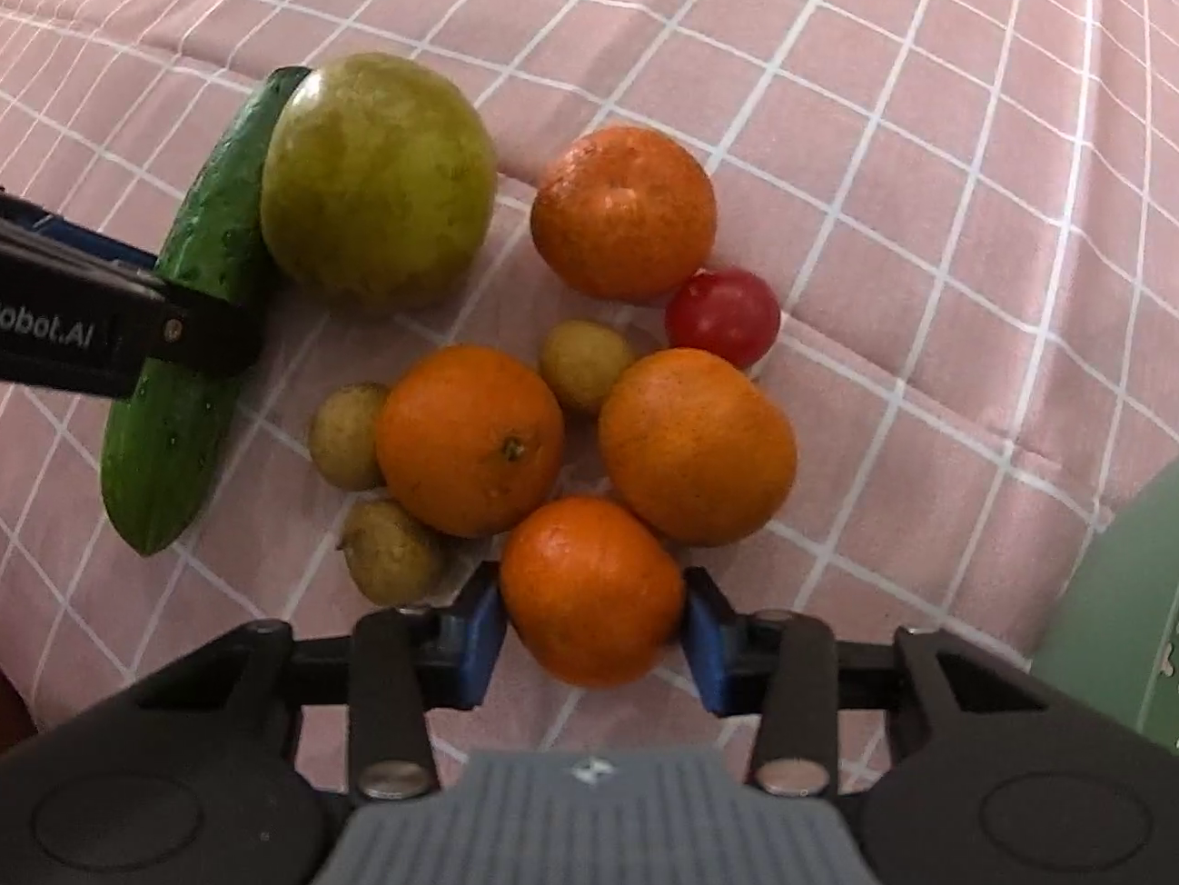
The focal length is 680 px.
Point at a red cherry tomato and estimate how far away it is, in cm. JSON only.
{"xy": [722, 315], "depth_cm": 15.9}
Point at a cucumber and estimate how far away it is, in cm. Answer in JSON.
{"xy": [214, 236], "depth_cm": 15.7}
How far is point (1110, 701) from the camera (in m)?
0.097
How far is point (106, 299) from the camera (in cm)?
8.5
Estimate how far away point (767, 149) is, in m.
0.191
